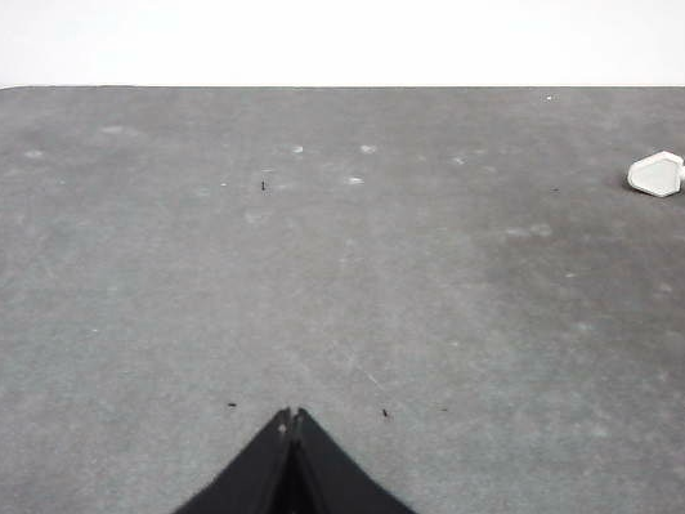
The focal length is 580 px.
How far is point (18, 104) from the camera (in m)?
0.635
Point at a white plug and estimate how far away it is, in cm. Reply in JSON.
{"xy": [656, 173], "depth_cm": 45.1}
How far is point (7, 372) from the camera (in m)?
0.294
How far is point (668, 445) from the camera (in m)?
0.256
